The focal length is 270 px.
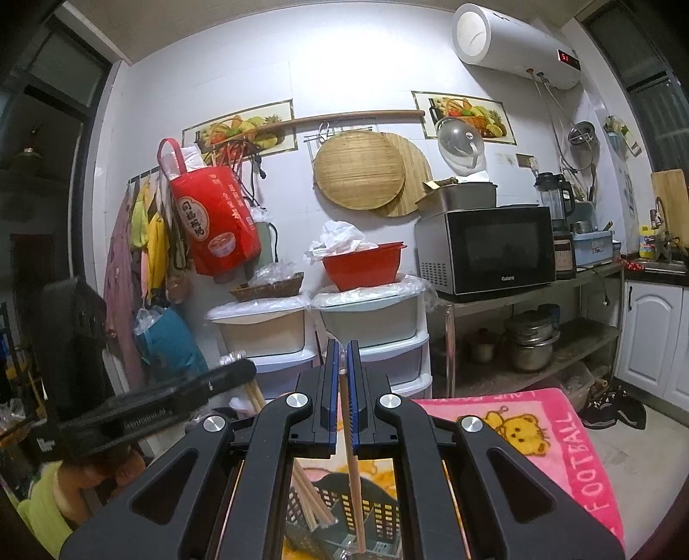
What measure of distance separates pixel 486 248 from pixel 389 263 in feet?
1.049

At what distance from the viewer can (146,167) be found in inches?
40.80

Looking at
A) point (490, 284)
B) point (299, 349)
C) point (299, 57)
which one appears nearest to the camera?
point (490, 284)

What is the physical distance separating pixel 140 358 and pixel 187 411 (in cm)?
126.7

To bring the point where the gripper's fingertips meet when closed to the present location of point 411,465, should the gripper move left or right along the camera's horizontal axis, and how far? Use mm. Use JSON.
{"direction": "right", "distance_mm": 16}

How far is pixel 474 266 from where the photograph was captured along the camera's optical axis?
75.0 centimetres

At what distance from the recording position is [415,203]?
1050mm

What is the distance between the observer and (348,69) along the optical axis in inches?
40.64

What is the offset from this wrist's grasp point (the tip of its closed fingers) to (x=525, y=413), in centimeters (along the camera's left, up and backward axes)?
(-43.2, -27.1, -32.6)

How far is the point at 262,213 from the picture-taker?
3.404 feet

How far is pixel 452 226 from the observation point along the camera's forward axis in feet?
2.458

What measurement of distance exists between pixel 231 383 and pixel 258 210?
3.195 feet

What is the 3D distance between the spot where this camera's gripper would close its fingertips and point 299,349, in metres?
0.752

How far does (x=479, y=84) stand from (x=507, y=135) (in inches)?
14.14

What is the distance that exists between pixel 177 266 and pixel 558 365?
69.18 inches

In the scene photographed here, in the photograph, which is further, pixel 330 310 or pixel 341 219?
pixel 341 219

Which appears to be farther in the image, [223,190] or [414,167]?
[414,167]

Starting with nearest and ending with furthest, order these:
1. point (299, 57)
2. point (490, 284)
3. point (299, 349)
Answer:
point (490, 284)
point (299, 349)
point (299, 57)

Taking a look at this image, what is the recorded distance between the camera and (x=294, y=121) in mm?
1026

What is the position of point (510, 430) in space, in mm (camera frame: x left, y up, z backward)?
(-368, -320, -422)

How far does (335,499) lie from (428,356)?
0.655 metres

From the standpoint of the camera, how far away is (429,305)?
0.828 meters

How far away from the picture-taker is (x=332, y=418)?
7.4 cm

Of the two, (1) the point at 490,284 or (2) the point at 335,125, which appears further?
(2) the point at 335,125

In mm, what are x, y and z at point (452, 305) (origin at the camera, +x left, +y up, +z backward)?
(-331, -66, -739)

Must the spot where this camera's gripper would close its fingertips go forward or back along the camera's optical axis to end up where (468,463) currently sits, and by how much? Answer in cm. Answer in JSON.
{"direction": "back", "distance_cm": 7.7}

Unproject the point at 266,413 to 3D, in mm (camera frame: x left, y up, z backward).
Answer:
(23, -40, -72)
